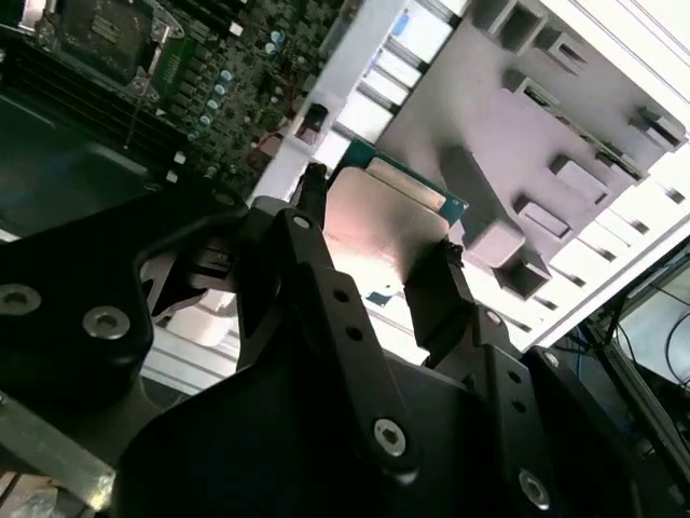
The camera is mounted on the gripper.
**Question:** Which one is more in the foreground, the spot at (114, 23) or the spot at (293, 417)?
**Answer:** the spot at (293, 417)

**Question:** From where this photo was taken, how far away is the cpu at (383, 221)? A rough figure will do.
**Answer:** 0.14 metres

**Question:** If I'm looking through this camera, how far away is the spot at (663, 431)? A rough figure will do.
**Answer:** 1.12 metres

